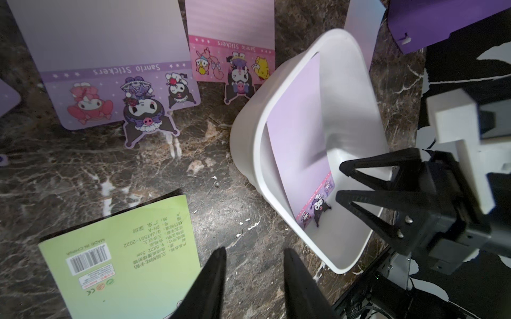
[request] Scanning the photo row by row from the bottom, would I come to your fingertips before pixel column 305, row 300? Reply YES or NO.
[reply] NO.
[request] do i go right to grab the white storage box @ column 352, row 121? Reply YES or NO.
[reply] YES.
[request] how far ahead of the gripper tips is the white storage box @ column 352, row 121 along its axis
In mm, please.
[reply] Roughly 166 millimeters.
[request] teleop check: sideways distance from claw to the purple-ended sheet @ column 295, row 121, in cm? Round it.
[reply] Right: 5 centimeters.
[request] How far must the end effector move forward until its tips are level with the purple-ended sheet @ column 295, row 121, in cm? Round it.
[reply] Roughly 13 centimeters.
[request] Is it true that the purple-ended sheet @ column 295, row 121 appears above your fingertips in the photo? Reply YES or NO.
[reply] YES.
